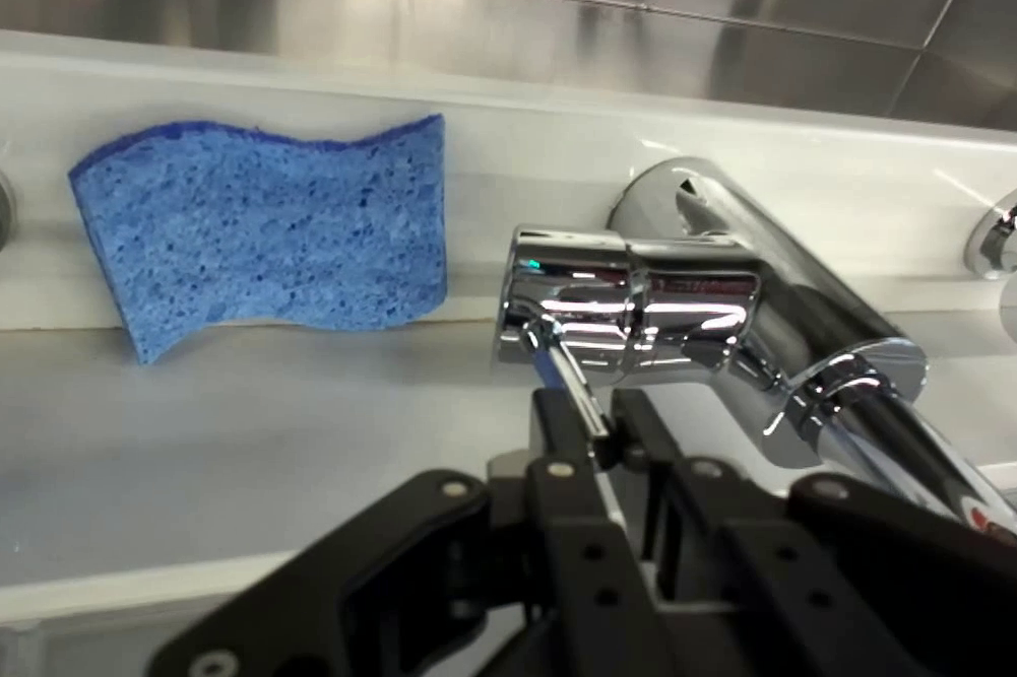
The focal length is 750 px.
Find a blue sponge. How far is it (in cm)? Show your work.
Position in the image: (275, 227)
Endpoints: (95, 253), (444, 201)
Apparent size = √((444 - 95)² + (253 - 201)²) = 353 px
Actual size ≈ 10.4 cm
Depth = focal length × actual size / apparent size = 750 × 10.4 / 353 = 22.1 cm
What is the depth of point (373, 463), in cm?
23.4
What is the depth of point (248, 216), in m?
0.22
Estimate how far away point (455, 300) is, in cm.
29.0
